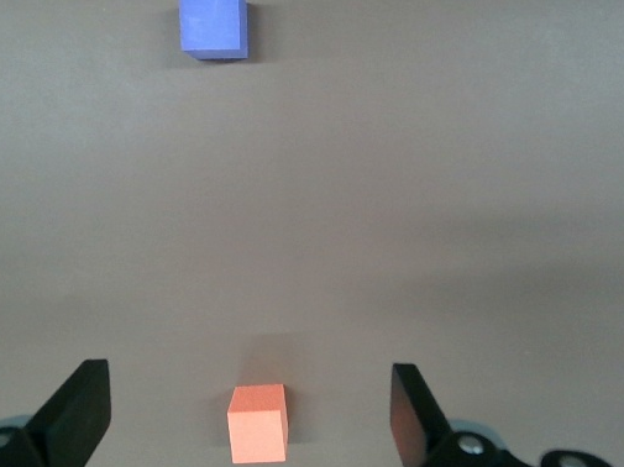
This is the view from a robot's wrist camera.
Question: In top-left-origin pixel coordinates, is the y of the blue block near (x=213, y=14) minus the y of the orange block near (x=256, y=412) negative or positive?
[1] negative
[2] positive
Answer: 1

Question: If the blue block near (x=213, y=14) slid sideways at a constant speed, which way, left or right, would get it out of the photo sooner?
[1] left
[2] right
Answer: 1

